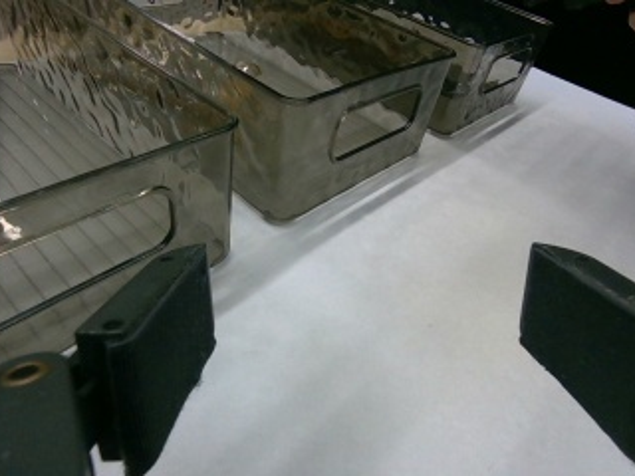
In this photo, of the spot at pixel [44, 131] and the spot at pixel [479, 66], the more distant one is the spot at pixel [479, 66].
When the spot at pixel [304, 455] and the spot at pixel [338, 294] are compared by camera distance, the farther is the spot at pixel [338, 294].
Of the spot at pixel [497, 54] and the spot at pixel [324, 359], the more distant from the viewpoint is the spot at pixel [497, 54].
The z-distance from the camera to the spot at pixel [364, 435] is 6.5 in.
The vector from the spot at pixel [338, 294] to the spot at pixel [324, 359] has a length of 1.5 in.
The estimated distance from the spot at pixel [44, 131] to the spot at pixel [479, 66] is 11.9 in.
